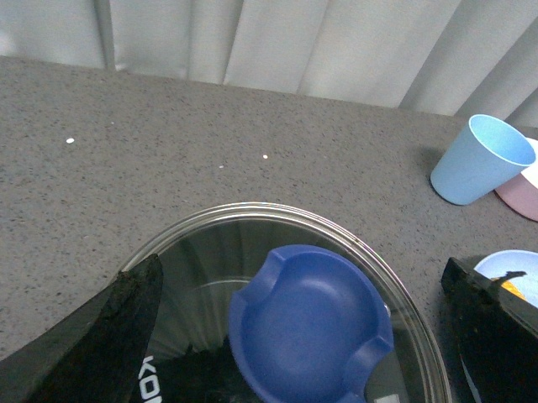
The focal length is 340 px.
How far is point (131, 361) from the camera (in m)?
0.083
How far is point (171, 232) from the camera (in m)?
0.166
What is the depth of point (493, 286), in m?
0.083
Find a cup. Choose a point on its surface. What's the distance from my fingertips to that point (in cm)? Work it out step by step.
Where the fingertips would meet: at (302, 267), depth ≈ 10.2 cm
Cup: at (488, 153), depth ≈ 33.2 cm
Forward = object depth − fingertip depth = 33.2 − 10.2 = 23.0 cm
Right of the fingertips ≈ 21.0 cm
Down from the fingertips ≈ -7.2 cm
Straight-line distance = √(forward² + right² + down²) = √(23.0² + 21.0² + (-7.2)²) = 32.0 cm
